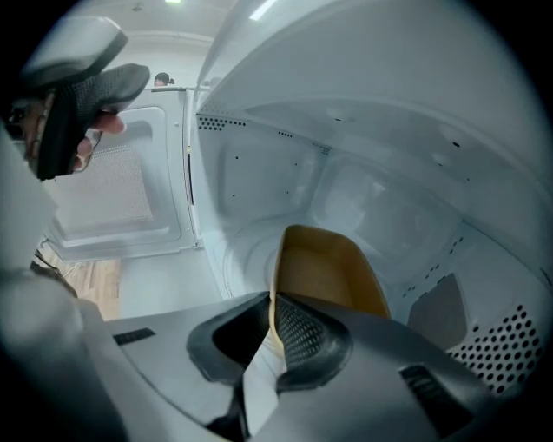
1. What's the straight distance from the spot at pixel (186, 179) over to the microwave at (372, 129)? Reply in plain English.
Looks like 0.252m.
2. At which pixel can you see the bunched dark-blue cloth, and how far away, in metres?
This photo doesn't show any bunched dark-blue cloth.
